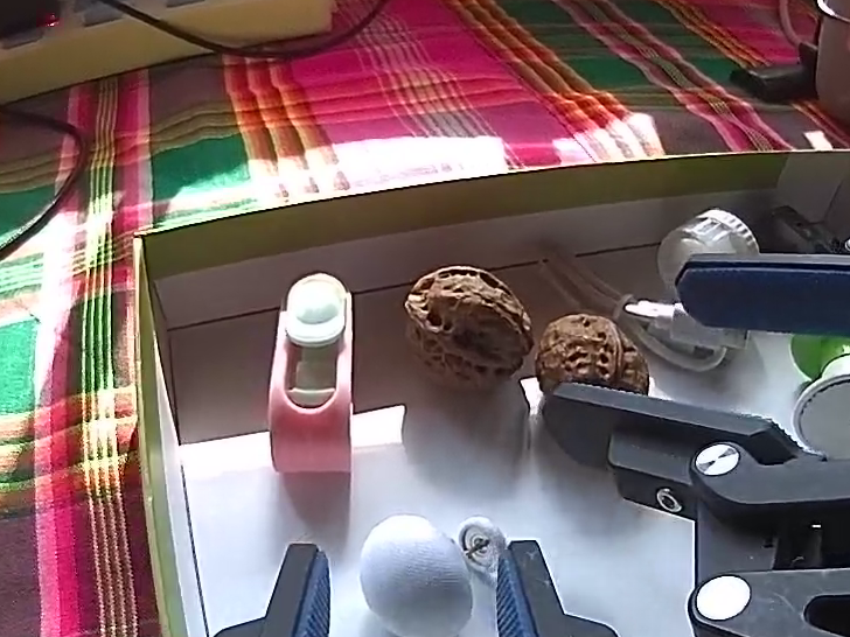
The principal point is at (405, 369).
Give the 3D coordinates of the walnut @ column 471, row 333 relative to the camera origin, in inches, with the axis convention x right, y down, z forward.
(0.6, -0.4, 6.6)
